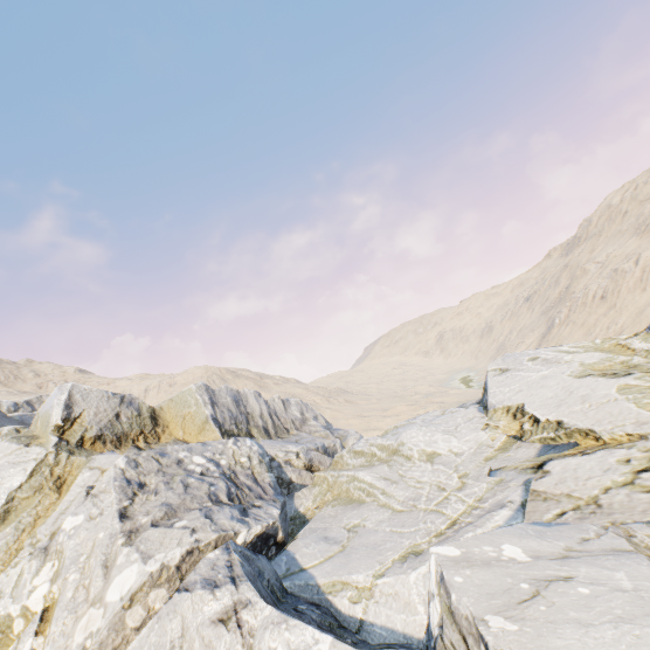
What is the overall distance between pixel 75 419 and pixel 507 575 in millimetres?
19055

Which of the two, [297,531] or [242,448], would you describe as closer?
[297,531]

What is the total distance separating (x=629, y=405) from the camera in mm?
8795

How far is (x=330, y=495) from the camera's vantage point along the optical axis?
14655 millimetres

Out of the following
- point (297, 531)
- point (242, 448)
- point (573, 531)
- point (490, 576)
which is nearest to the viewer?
point (490, 576)

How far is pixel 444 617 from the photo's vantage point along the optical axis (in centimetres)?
456

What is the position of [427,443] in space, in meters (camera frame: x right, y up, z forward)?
(3.32, -3.96, 12.22)

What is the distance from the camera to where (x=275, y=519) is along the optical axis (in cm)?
1057

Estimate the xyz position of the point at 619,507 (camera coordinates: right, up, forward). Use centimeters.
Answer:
(523, -331, 677)

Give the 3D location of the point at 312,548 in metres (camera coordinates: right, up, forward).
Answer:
(-0.35, -6.14, 9.84)

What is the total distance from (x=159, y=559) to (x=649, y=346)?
13.6 metres

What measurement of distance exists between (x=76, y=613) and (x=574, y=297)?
82.6 meters

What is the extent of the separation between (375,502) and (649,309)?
5782cm

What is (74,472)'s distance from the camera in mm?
15451

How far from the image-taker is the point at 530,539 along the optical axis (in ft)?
17.5

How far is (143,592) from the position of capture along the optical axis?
702 centimetres

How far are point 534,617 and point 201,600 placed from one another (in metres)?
5.00

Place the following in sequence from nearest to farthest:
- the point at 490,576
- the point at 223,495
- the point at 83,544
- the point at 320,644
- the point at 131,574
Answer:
the point at 490,576 < the point at 320,644 < the point at 131,574 < the point at 83,544 < the point at 223,495

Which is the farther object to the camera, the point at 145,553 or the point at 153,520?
the point at 153,520

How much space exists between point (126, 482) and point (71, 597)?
3.11 m

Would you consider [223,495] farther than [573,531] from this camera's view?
Yes

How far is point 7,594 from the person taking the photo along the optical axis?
25.8 feet

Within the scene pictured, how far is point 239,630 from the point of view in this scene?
5.46 metres
